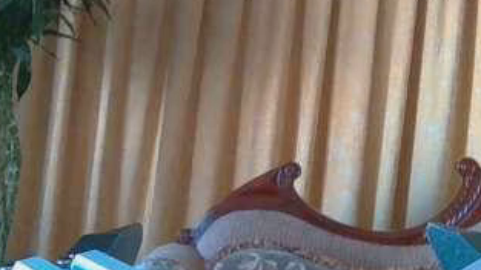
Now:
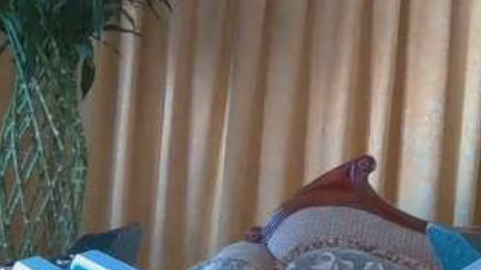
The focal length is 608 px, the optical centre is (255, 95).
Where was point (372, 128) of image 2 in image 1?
[299, 136]
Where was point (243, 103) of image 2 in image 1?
[177, 110]
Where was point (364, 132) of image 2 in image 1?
[292, 140]
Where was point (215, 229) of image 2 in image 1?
[146, 230]
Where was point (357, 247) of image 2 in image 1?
[281, 248]
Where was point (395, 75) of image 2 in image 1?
[323, 88]
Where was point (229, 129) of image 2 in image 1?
[163, 135]
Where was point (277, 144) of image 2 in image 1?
[209, 151]
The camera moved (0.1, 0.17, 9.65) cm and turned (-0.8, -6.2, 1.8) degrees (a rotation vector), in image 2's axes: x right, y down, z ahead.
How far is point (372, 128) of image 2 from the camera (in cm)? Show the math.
Match in image 1: (299, 136)
Lens distortion: small
With the camera's turn undone = (299, 136) rotated by (0.8, 6.2, -1.8) degrees = (367, 126)
Parallax in x = 367 - 372 = -5 px, too small to triangulate
Depth by eye ≈ 239.0 cm
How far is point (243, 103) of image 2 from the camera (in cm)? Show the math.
Match in image 1: (177, 110)
Lens distortion: small
With the camera's turn undone = (177, 110) rotated by (0.8, 6.2, -1.8) degrees = (244, 103)
Parallax in x = 244 - 243 = 1 px, too small to triangulate
Depth by eye ≈ 250.9 cm
